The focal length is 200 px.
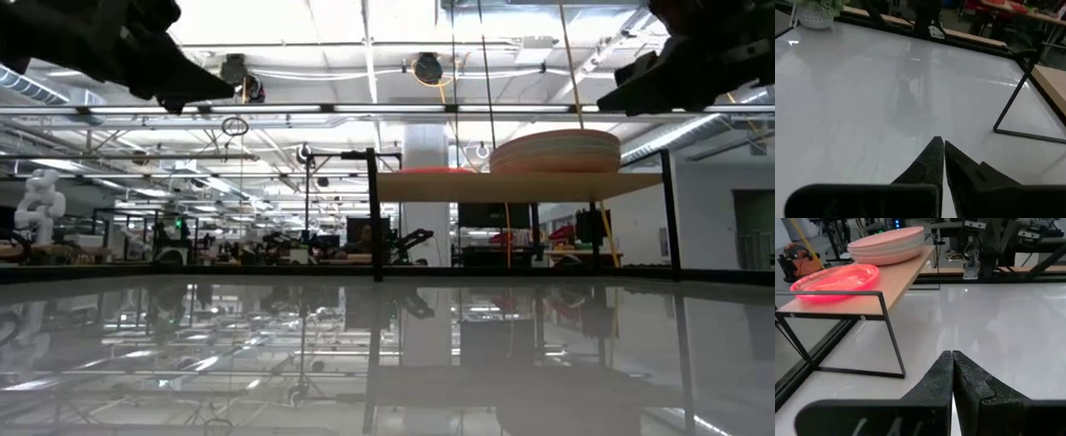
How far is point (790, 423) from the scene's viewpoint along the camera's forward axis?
12.79 inches

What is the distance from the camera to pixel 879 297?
26.6cm

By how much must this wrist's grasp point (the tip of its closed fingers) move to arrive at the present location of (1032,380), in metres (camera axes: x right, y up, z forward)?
(0.174, -0.072, 0.213)

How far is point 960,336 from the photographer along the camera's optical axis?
44.6cm

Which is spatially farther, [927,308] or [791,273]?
[791,273]

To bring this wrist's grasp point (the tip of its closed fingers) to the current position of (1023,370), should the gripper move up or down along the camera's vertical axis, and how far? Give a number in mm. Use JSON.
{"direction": "down", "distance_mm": 59}

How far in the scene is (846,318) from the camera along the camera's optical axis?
11.86 inches

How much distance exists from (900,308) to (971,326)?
0.227 meters

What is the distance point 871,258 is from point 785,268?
352.6 cm

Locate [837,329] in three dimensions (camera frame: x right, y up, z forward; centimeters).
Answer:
(-20.6, -0.7, 50.6)

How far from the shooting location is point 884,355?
43.1 cm

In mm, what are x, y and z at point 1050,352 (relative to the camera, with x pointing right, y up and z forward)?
(255, -51, 366)

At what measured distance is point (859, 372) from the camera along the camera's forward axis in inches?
15.56

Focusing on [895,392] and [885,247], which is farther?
[885,247]

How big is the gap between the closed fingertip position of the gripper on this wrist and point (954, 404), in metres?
0.224

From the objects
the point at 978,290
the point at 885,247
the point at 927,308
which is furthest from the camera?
the point at 978,290

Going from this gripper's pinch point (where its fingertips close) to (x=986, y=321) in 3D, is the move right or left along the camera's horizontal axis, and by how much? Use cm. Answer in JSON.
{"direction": "right", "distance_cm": 14.6}

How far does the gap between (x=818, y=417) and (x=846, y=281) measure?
1.272ft

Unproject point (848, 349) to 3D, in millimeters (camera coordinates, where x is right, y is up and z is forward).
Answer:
(-167, -51, 467)

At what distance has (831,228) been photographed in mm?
3664

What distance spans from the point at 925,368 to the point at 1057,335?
0.296 metres

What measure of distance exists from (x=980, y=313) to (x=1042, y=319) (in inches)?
5.90

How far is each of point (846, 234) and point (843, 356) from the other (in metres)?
4.125

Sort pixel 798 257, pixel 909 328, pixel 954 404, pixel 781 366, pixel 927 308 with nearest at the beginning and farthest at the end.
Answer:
pixel 954 404, pixel 909 328, pixel 927 308, pixel 781 366, pixel 798 257

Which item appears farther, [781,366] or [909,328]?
[781,366]

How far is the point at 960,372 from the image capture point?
3.21 inches

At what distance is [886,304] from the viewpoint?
305 mm
